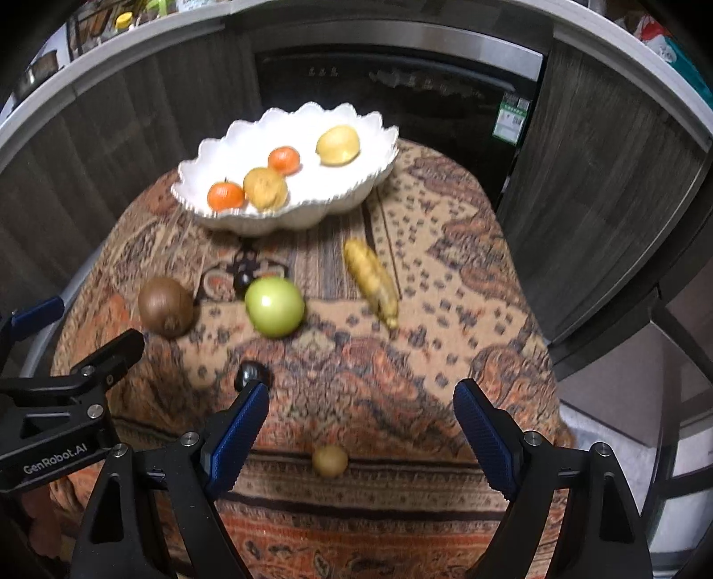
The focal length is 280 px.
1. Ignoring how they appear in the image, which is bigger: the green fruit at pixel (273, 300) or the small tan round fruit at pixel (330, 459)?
The green fruit
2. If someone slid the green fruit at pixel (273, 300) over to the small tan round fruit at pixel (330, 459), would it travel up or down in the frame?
Down
